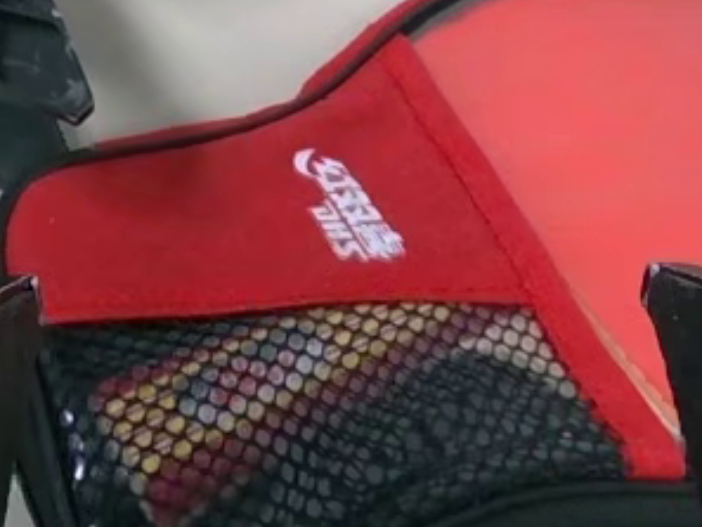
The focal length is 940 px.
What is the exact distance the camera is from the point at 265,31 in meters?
0.25

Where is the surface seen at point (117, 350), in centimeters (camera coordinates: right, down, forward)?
(-4.5, 1.7, 17.6)

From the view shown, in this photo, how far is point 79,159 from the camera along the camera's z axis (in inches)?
7.85

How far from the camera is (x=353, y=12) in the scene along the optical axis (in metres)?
0.26

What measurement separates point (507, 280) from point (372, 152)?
4.3 centimetres

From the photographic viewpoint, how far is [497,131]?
231mm

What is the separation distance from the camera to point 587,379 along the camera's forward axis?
188 millimetres

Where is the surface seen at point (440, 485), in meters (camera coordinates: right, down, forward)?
(0.016, 0.039, 0.172)

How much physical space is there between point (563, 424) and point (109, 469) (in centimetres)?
8.7

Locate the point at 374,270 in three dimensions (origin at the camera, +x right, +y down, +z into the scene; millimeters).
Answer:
(5, 1, 198)

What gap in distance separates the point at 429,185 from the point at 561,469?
0.227ft

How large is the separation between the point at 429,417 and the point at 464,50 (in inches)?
4.12

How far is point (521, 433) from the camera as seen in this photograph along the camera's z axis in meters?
0.18

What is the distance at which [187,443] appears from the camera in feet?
0.55

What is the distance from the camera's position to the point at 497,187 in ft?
0.72

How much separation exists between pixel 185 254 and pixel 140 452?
4.5 centimetres

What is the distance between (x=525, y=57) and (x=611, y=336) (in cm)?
7.8

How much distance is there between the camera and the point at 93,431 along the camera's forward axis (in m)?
0.17
